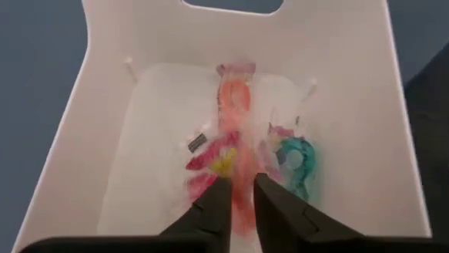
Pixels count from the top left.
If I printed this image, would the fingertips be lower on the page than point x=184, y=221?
No.
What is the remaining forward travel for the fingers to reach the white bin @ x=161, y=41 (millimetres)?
71 mm.
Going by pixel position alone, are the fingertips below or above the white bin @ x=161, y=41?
Below.
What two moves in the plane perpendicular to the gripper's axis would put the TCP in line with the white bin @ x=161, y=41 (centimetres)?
4.7 cm left, then 5.9 cm up.
